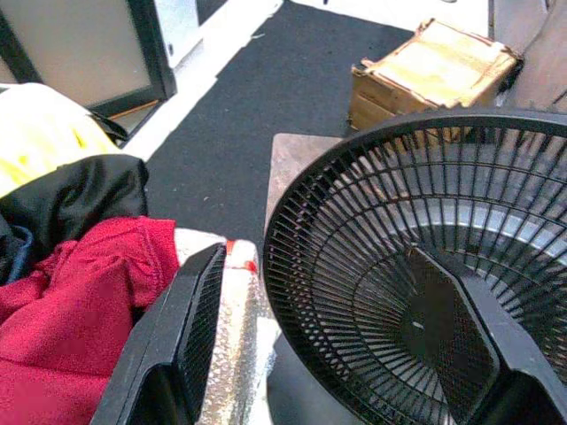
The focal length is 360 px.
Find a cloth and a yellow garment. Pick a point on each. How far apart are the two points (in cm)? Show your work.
Cloth: pixel (89, 190), depth ≈ 23.0 cm
Yellow garment: pixel (48, 133), depth ≈ 24.9 cm
Offset in the image plane ≈ 5.7 cm
Depth offset = 24.9 − 23.0 = 1.9 cm
Total distance = √(offset in the image plane² + depth offset²) = √(5.7² + 1.9²) = 6.0 cm
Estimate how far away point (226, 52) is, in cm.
113.5
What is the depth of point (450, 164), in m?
0.209
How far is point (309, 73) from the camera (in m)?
1.100
